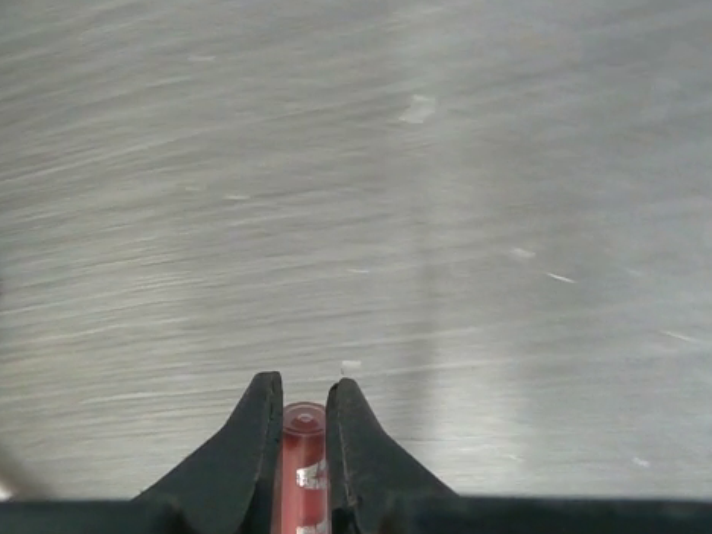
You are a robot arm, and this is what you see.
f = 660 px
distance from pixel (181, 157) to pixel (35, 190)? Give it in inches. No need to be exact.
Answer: Approximately 3 inches.
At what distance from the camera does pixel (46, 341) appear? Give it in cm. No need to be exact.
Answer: Approximately 33 centimetres.
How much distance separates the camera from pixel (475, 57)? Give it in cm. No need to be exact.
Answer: Approximately 27 centimetres.
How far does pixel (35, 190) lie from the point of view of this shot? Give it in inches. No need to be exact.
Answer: Approximately 13 inches.
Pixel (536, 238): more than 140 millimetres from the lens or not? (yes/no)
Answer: Yes.
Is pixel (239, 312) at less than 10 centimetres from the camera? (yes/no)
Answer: No.
